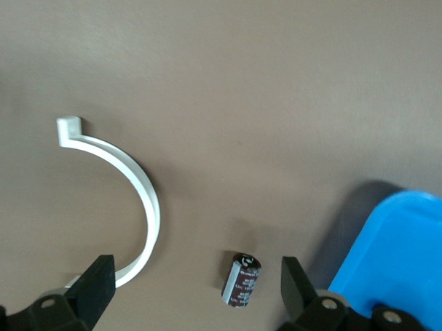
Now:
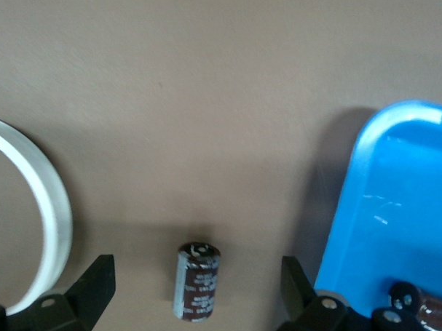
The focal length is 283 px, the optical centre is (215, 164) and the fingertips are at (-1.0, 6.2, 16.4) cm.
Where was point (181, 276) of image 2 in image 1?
[233, 277]
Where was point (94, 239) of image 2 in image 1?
[174, 242]
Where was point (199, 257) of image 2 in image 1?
[248, 268]
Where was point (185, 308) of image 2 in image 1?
[232, 298]
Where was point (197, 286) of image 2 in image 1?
[244, 286]
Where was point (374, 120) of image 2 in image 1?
[389, 200]
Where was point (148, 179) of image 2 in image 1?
[218, 208]
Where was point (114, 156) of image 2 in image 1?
[198, 191]
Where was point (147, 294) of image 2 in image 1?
[206, 283]
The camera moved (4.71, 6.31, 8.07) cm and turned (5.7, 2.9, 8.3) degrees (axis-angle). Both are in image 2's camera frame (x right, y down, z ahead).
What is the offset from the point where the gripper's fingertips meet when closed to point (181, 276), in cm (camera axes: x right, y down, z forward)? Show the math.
In image 1: (233, 277)
Lens distortion: small
With the camera's turn undone = (233, 277) rotated by (-5.7, -2.9, -8.3) degrees = (238, 308)
Shift in x = 238 − 181 = 57 px
Pixels from centre = 238 − 215 = 23 px
Depth = (focal length × move right − pixels from centre × move ahead) / shift = (283 × 4.71 − 23 × 8.07) / 57 = (1332.93 − 185.61) / 57 = 1147.32 / 57 = 20.1 cm
Right of the camera = (x − centre x) × depth / focal length = (181 − 215) × 20.1 / 283 = -2.4 cm
Down from the camera = (y − centre y) × depth / focal length = (276 − 164) × 20.1 / 283 = 8.0 cm
Offset = (right, down, depth) − fingertips = (-2.4, 8.0, 20.1) − (-1.0, 6.2, 16.4) = (-1.4, 1.8, 3.7) cm
Between the fingers? no
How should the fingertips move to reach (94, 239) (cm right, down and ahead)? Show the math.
In image 1: (174, 242)
Lens distortion: small
With the camera's turn undone = (174, 242) rotated by (-5.7, -2.9, -8.3) degrees = (172, 280)
Shift in x = 172 − 94 = 78 px
Pixels from centre = 172 − 215 = -43 px
Depth = (focal length × move right − pixels from centre × move ahead) / shift = (283 × 4.71 − (-43) × 8.07) / 78 = (1332.93 − (-347.01)) / 78 = 1679.94 / 78 = 21.5 cm
Right of the camera = (x − centre x) × depth / focal length = (94 − 215) × 21.5 / 283 = -9.2 cm
Down from the camera = (y − centre y) × depth / focal length = (239 − 164) × 21.5 / 283 = 5.7 cm
Offset = (right, down, depth) − fingertips = (-9.2, 5.7, 21.5) − (-1.0, 6.2, 16.4) = (-8.2, -0.5, 5.1) cm
Between the fingers? no
